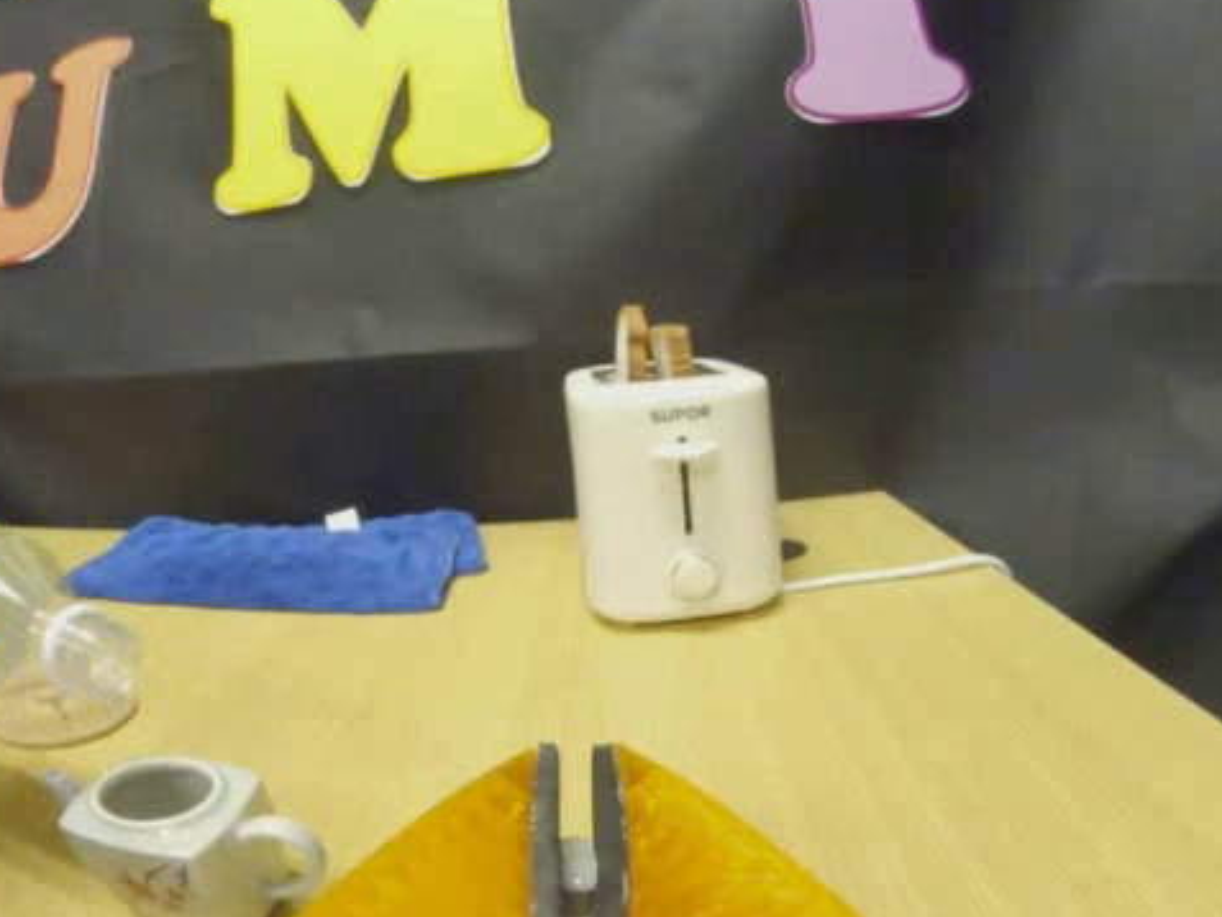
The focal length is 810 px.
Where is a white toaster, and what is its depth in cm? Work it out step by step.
Location: (672, 487)
Edge pixels: (578, 497), (775, 480)
Apparent size = sqrt((775 - 578)^2 + (497 - 480)^2) = 198 px
Real size: about 12.0 cm
Distance from the camera = focal length * real size / apparent size = 810 * 12.0 / 198 = 49.1 cm
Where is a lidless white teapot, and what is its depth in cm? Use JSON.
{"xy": [190, 838], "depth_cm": 18.2}
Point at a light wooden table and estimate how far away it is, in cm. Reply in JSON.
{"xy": [990, 808], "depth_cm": 24.1}
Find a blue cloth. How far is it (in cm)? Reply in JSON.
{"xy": [285, 559], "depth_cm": 62.5}
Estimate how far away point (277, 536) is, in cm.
68.7
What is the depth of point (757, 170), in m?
0.66
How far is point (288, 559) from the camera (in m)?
0.62
